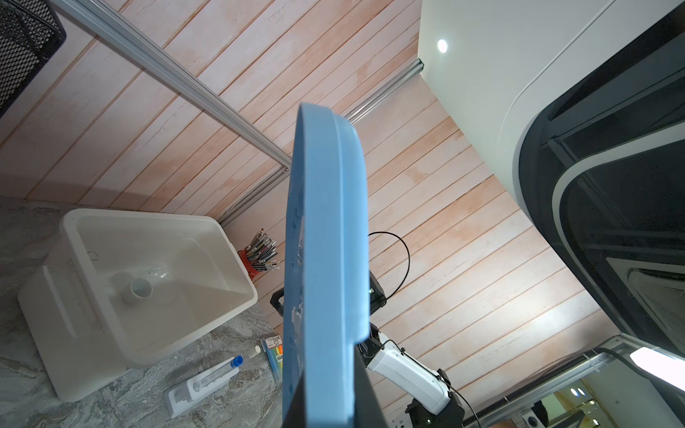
[request] What's the z-distance of the open white bin located at (x=85, y=334) from the camera? Tell me briefly.
[reply] About 28.5 cm from the camera.
[request] What's the z-distance of the small white bowl located at (x=137, y=291) from the camera? Tell me briefly.
[reply] About 49.5 cm from the camera.
[request] What's the z-distance of point (x=128, y=79) from the camera? Tell me briefly.
[reply] About 40.1 cm from the camera.
[request] What's the z-distance of point (x=392, y=172) from the camera? Tell me briefly.
[reply] About 92.3 cm from the camera.
